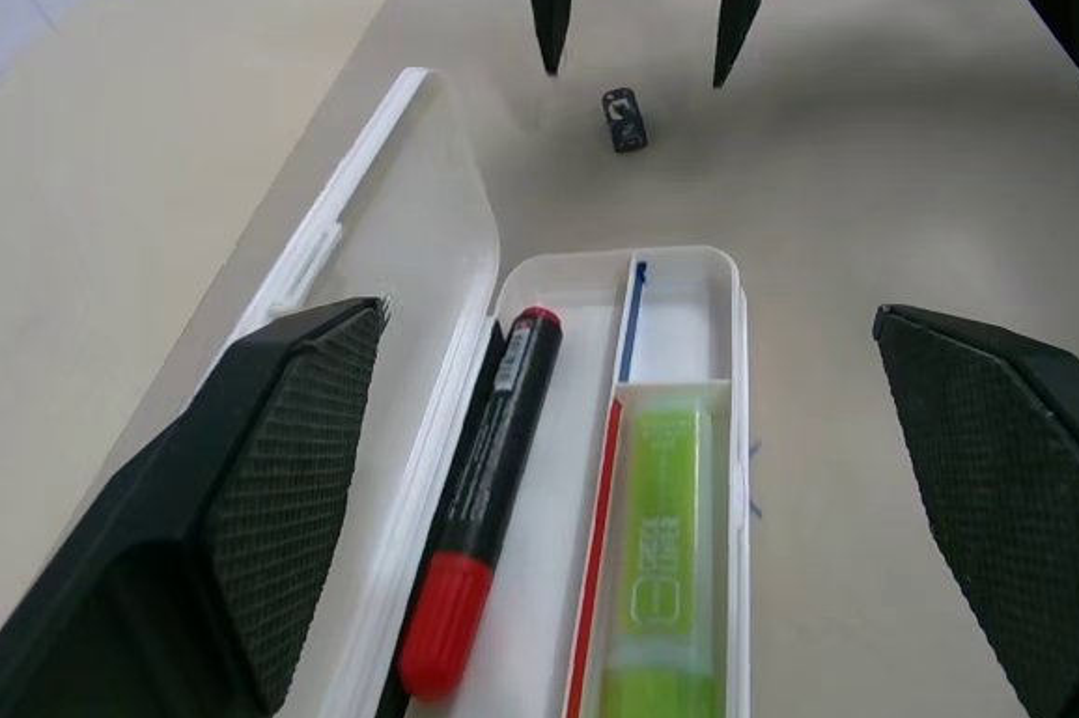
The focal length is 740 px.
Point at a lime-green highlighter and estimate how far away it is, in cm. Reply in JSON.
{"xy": [659, 668], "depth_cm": 17.7}
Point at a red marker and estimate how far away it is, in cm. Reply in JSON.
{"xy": [456, 588], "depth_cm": 19.6}
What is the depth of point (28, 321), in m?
0.355
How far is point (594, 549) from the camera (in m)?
0.204
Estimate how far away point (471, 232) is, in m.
0.262
